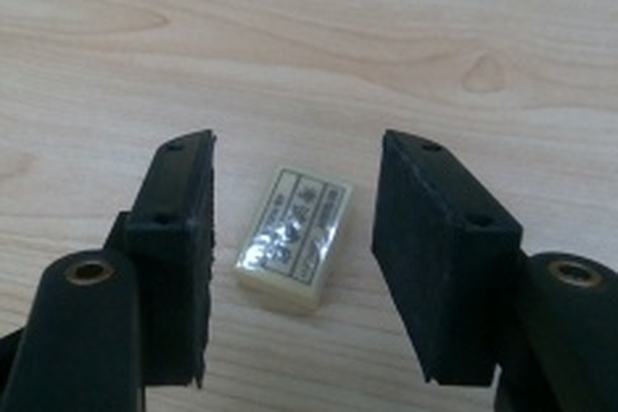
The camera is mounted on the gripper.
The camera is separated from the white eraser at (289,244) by 143 millimeters.
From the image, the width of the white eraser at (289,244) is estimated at 20 millimeters.
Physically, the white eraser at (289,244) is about 33 millimeters in length.
